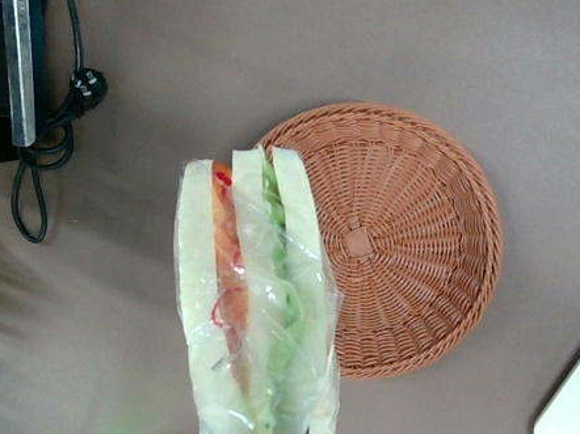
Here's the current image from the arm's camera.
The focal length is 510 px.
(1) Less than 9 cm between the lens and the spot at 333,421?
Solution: no
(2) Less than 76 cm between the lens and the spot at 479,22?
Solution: yes
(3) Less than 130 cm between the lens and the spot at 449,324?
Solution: yes
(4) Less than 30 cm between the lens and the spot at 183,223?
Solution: yes
